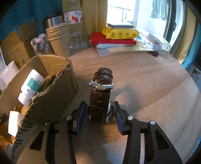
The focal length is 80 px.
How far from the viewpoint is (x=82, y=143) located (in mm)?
89

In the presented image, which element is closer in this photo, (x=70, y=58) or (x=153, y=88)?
(x=153, y=88)

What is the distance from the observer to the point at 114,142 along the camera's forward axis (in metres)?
0.090

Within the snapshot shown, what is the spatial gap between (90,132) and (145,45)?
1.194 feet

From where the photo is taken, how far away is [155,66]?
20.2cm

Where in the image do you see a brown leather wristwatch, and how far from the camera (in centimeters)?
(100, 99), 7.7 centimeters

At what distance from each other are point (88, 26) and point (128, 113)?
0.346m

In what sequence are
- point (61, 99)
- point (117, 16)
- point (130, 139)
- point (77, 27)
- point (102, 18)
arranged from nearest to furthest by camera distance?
1. point (130, 139)
2. point (61, 99)
3. point (77, 27)
4. point (102, 18)
5. point (117, 16)

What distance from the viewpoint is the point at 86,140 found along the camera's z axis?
9.3 cm

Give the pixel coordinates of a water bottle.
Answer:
(75, 25)

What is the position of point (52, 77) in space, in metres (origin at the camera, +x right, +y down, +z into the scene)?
(-0.100, -0.010, 0.143)

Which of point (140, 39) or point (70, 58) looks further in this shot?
point (140, 39)

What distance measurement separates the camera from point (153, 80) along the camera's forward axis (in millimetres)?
166

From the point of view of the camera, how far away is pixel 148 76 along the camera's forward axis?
0.174m

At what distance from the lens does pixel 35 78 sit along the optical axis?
11.6 centimetres

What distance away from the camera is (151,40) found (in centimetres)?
26.3

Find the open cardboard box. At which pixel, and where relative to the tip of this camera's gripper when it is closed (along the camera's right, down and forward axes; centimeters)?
(60, 93), offset (-5.5, -2.2, -3.1)

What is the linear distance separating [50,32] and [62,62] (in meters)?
0.131

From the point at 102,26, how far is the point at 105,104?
0.347 m

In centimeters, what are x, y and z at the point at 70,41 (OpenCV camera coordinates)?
(-10.8, -15.3, 25.1)
